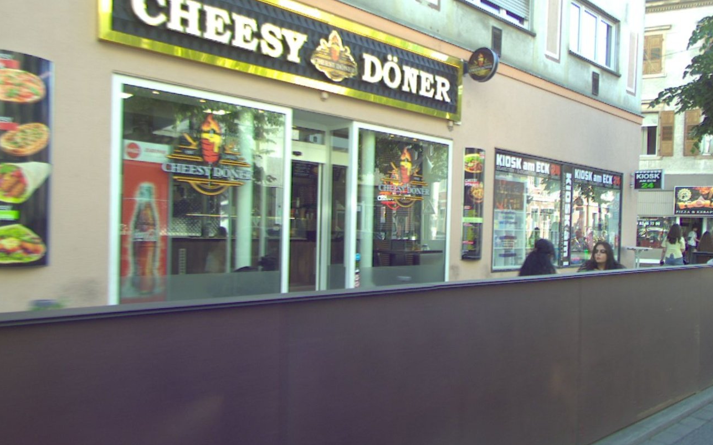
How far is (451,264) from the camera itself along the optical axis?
9.72 meters

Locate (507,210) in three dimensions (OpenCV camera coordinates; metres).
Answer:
(2.98, -0.22, 10.98)

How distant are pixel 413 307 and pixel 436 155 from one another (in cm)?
271

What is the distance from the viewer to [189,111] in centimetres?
1106

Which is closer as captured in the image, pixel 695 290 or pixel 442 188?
pixel 695 290

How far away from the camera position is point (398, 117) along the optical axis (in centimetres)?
875

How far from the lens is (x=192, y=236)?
29.8 feet

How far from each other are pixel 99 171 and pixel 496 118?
7.28 metres

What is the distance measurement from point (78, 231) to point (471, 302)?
21.2 feet

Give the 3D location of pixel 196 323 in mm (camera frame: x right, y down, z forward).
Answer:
(-1903, 1157, 6472)

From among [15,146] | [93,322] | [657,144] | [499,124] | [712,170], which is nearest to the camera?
[15,146]

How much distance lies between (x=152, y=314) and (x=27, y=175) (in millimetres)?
1910

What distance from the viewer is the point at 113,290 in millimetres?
5854

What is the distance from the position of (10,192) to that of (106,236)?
1.00 m

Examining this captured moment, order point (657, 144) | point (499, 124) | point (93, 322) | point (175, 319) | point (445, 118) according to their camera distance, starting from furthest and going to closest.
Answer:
point (657, 144) > point (499, 124) > point (445, 118) > point (175, 319) > point (93, 322)

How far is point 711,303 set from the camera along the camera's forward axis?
18.6 feet

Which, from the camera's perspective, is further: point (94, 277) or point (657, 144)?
point (657, 144)

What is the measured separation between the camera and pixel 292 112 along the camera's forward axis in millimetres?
7994

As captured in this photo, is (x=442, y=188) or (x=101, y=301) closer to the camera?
(x=101, y=301)

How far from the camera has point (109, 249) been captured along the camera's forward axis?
230 inches

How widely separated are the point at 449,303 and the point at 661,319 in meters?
4.97

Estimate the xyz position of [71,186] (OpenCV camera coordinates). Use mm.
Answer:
(-2911, -354, 5577)

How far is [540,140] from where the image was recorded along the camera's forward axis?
11.5 meters
